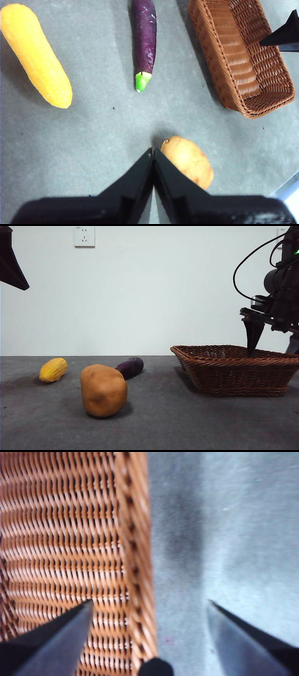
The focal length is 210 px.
The fingertips will meet the potato at 189,161 after a gripper-frame move of 4.9 cm right, 9.1 cm down and 13.1 cm forward.
